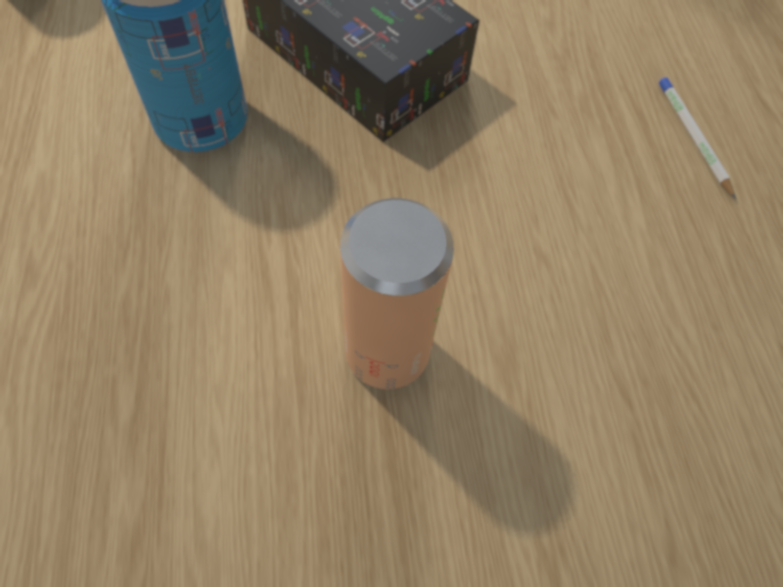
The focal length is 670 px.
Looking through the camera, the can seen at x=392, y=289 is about 30 cm away.
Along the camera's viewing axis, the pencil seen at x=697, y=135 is 51 cm out.
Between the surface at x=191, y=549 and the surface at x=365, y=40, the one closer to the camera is the surface at x=191, y=549.
